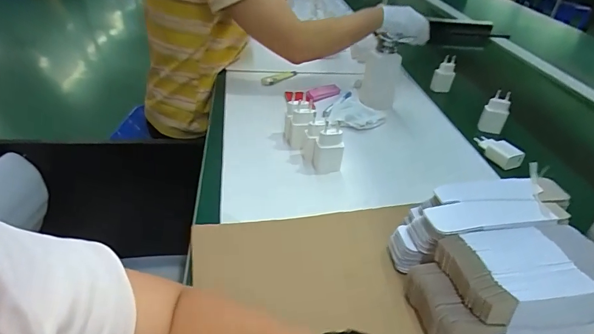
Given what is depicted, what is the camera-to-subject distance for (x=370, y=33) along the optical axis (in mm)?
820

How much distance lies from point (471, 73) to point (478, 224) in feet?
3.887

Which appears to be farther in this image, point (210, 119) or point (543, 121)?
point (543, 121)

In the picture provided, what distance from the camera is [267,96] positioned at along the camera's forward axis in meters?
0.767

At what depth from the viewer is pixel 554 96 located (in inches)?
58.59

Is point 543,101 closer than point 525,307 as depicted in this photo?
No

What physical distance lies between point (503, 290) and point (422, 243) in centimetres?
9.7

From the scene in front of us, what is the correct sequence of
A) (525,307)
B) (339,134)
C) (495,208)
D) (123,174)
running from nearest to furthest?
(525,307) < (495,208) < (339,134) < (123,174)

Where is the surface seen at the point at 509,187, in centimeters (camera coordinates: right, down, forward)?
(23.9, 2.3, 43.2)

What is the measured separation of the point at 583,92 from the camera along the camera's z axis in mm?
1464

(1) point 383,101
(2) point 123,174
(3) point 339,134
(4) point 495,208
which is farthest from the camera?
(1) point 383,101

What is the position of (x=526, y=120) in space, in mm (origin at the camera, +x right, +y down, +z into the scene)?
(932, -187, 1566)

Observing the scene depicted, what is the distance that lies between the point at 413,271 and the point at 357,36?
0.561 meters

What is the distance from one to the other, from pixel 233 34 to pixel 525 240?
647 millimetres

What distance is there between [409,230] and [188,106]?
580 millimetres

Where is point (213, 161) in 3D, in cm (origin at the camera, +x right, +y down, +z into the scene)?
(-17.6, -1.2, 81.9)

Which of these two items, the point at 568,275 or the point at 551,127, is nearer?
the point at 568,275

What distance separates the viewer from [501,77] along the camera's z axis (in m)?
1.432

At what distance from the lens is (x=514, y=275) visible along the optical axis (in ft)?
1.132

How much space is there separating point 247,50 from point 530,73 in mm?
1145

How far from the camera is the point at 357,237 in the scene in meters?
0.467

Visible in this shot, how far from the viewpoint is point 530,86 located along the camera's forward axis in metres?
1.474

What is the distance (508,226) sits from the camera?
15.37 inches
